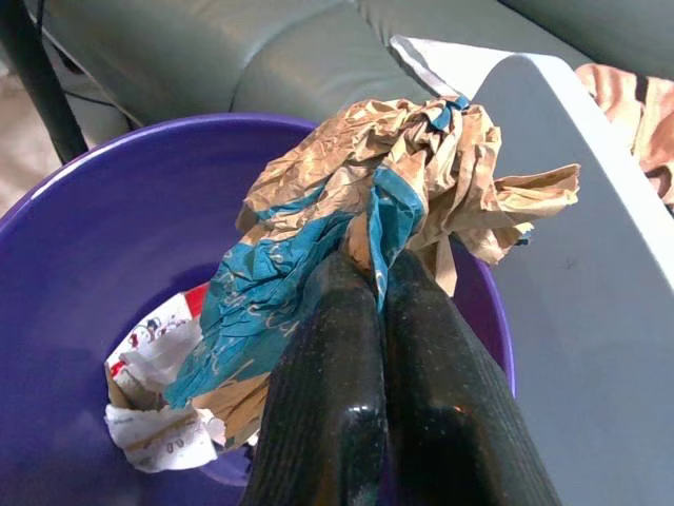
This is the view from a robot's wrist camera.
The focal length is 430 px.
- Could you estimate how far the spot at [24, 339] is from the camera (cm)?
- 24.4 centimetres
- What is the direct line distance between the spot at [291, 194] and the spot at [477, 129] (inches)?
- 2.3 inches
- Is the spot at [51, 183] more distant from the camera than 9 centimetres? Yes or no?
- yes
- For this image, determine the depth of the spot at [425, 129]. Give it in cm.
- 10.3 centimetres
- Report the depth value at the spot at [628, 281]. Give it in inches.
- 8.9 inches
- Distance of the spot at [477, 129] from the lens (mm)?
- 104 millimetres
